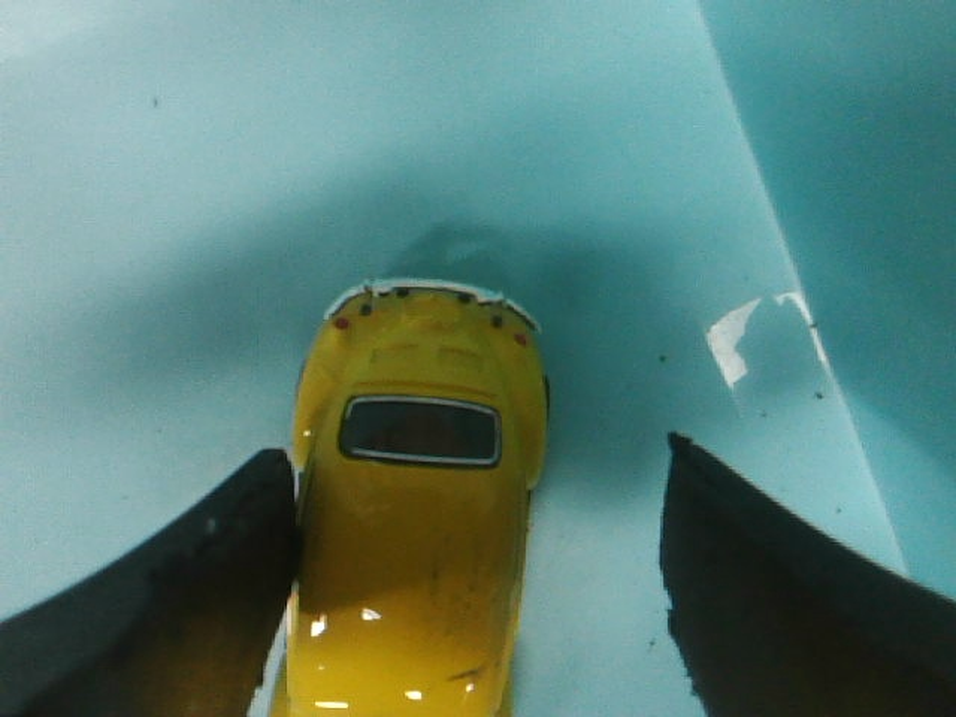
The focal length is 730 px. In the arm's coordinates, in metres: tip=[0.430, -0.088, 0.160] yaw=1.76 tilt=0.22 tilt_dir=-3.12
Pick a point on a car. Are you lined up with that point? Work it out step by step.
Car: pixel (420, 426)
Spot straight below the gripper: (476, 538)
Gap right in the picture: about -0.010 m
Gap up in the picture: about 0.017 m
Picture right, in the arm's axes = (cos(yaw), sin(yaw)) = (cos(1.76), sin(1.76)) = (-0.188, 0.982)
Picture up, in the arm's axes = (-sin(yaw), cos(yaw)) = (-0.982, -0.188)
Move = gap right * picture right + gap up * picture up = -0.010 * (-0.188, 0.982) + 0.017 * (-0.982, -0.188) = (-0.015, -0.013) m
Goal = tip + move = (0.430, -0.088) + (-0.015, -0.013) = (0.415, -0.101) m
Distance to move = sqrt((-0.015)^2 + (-0.013)^2) = 0.01985 m
Lined up (within 0.02 m)? 0.01985 < 0.02, so yes
